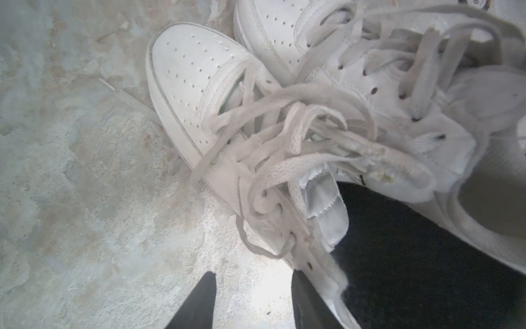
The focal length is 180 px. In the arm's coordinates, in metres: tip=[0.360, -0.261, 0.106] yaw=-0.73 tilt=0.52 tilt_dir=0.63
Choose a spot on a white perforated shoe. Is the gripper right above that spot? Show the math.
White perforated shoe: at (194, 74)
Where the gripper would land: (245, 233)
Error right in the picture ~ -0.041 m
Error up in the picture ~ 0.121 m
Picture right, in the arm's axes = (cos(yaw), sin(yaw)) = (cos(-0.73), sin(-0.73)) = (0.745, -0.667)
Picture up, in the arm's axes = (-sin(yaw), cos(yaw)) = (0.667, 0.745)
Move = error right * picture right + error up * picture up = -0.041 * (0.745, -0.667) + 0.121 * (0.667, 0.745) = (0.050, 0.117) m
Target = tip + move = (0.360, -0.261) + (0.050, 0.117) = (0.410, -0.144) m
Distance to move = sqrt(0.050**2 + 0.117**2) = 0.127 m
Lined up (within 0.02 m)? 0.127 >= 0.02, so no
